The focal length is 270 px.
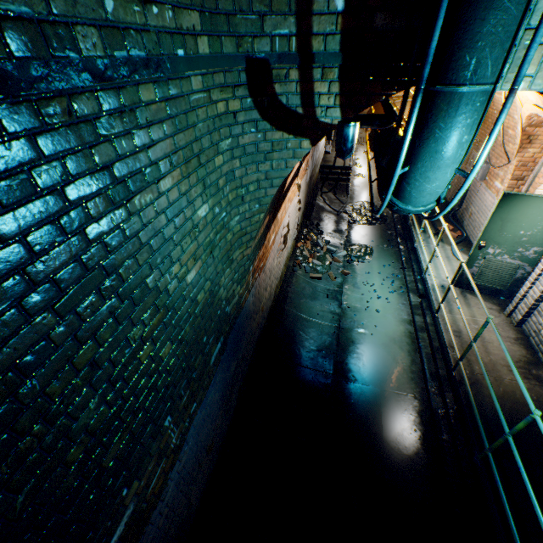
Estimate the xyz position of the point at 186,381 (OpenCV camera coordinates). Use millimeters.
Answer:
(-726, 935, 2311)

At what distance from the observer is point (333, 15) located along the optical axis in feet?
6.67

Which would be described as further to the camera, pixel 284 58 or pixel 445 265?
pixel 445 265

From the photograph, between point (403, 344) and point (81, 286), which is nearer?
point (81, 286)

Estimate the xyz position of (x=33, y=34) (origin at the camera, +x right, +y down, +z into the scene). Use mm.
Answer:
(-786, -783, 896)

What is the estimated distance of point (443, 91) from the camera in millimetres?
1680

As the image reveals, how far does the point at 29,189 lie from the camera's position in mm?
946

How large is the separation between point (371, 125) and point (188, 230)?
247 centimetres

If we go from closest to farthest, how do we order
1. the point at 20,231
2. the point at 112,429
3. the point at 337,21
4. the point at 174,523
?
the point at 20,231 < the point at 112,429 < the point at 337,21 < the point at 174,523

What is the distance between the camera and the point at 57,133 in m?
1.01

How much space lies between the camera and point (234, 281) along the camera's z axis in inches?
122

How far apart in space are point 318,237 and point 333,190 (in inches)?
155

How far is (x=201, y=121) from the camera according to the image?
198 centimetres

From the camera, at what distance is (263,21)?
205 centimetres

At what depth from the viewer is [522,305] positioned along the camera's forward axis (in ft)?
15.9

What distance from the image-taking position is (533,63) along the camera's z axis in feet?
6.07

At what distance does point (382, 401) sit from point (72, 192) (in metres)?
5.48

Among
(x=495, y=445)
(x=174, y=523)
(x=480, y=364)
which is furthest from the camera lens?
(x=480, y=364)

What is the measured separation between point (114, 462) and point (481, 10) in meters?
3.19

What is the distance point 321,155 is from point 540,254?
383 inches

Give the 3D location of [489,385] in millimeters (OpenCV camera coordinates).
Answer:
(2705, 1413, 3361)

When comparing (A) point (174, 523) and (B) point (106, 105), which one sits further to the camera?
(A) point (174, 523)

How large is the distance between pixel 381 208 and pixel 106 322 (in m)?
2.28
